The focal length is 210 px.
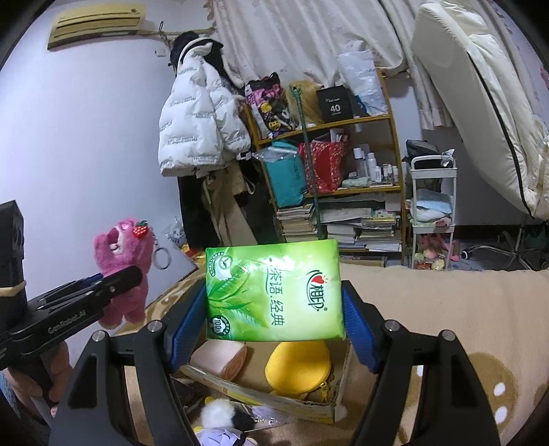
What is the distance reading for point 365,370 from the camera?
21.9 centimetres

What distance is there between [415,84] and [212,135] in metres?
1.02

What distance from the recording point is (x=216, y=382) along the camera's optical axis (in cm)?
18.0

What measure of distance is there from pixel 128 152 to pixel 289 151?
3.104ft

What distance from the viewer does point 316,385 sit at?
0.19m

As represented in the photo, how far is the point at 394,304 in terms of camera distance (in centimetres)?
30.9

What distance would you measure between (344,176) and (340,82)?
1.619ft

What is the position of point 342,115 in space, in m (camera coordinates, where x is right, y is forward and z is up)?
(0.310, 0.816, 0.501)

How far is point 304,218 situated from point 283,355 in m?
0.90

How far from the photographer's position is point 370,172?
3.072 feet

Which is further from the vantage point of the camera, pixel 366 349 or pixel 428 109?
pixel 428 109

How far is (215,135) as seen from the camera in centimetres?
84.5

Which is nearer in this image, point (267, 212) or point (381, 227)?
point (381, 227)

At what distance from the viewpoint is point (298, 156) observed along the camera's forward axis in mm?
971

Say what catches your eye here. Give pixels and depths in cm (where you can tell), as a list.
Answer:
- key ring (161,257)
- pale roll-shaped cushion (220,357): 23.8 cm
- green tissue pack (275,292): 9.9 cm
- yellow pouch (299,367): 21.1 cm
- box (340,388): 13.0 cm
- strawberry charm (140,229): 17.7 cm

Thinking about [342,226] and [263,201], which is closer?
[342,226]

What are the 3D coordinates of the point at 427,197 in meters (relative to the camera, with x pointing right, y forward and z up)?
(0.671, 0.741, 0.131)

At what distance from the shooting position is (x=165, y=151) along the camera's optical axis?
30.52 inches
